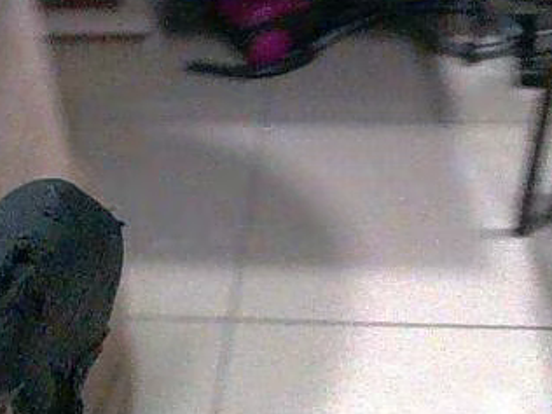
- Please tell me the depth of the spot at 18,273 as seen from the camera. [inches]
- About 2.9 inches.
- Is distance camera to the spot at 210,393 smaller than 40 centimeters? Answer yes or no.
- No.
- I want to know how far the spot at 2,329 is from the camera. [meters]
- About 0.069 meters.
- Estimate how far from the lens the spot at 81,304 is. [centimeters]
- About 8.5 centimeters.
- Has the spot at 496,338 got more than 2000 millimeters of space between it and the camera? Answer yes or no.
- No.
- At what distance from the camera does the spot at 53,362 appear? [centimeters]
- About 7.7 centimeters.
